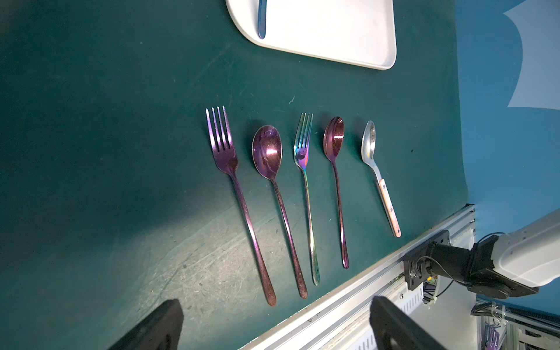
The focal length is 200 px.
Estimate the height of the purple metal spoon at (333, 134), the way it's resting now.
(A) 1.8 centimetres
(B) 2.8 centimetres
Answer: A
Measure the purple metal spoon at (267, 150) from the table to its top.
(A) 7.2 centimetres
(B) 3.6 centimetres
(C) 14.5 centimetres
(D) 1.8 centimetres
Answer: D
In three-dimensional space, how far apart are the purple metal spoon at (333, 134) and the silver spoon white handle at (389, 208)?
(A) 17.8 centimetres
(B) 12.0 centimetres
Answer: A
